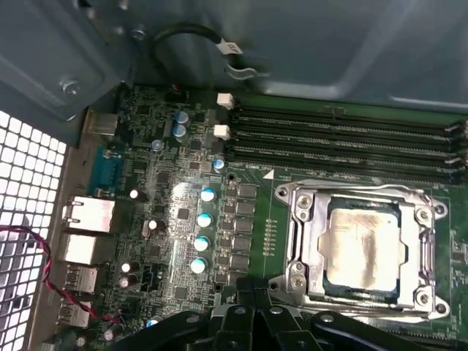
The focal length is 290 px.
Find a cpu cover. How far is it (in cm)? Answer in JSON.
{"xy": [357, 191], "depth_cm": 17.3}
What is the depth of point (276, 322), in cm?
10.4
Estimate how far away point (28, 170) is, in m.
0.126
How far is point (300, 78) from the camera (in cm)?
17.3
